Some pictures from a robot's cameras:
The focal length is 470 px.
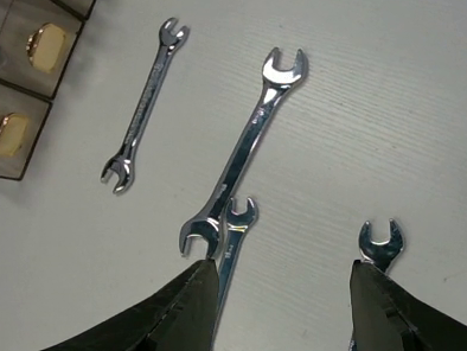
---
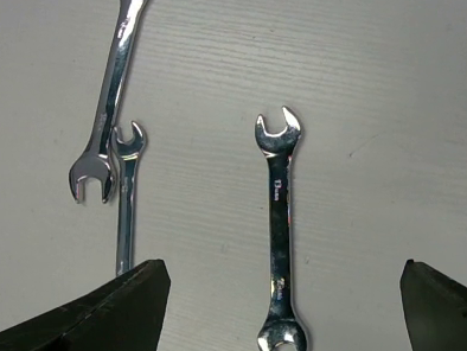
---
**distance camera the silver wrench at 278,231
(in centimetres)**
28.1 centimeters

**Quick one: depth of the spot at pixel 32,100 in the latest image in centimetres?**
34.8 centimeters

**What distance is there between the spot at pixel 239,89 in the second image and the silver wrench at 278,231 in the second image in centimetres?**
9.1 centimeters

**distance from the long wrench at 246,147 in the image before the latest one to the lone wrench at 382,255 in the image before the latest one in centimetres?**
12.5 centimeters

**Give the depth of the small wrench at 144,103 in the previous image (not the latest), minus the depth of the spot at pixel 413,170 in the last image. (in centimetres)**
13.8 centimeters

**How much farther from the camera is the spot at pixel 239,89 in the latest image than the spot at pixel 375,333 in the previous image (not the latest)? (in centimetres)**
19.5 centimeters

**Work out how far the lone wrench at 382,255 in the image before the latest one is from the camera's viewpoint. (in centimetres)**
29.0 centimeters

